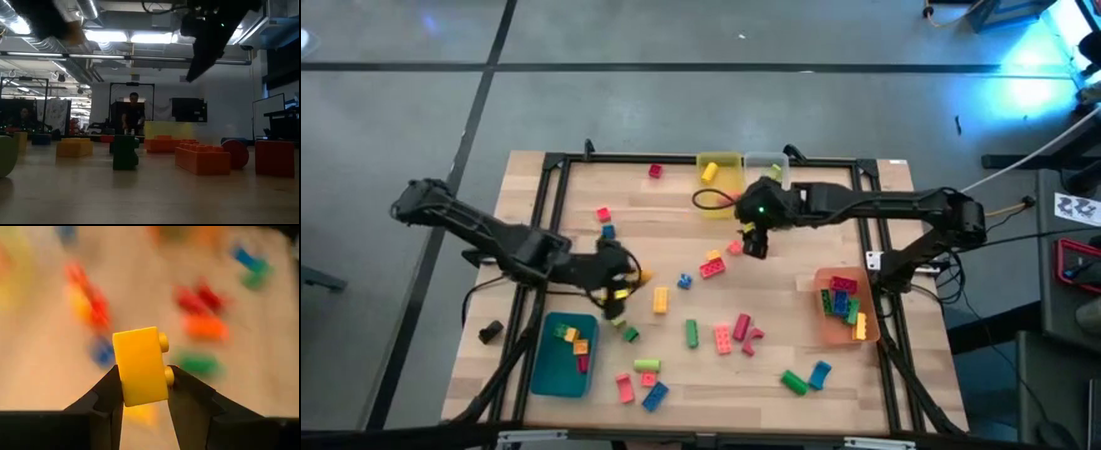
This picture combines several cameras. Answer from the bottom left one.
How far from the camera would you say the small yellow block at column 139, row 365 is? Measure in m. A rough figure will do. Answer: 0.09
What's the grasp width for the small yellow block at column 139, row 365? Measure in m. A rough figure will do. Answer: 0.02
How long is the small yellow block at column 139, row 365, measured along its longest visible side? Measure in m. A rough figure will do. Answer: 0.03
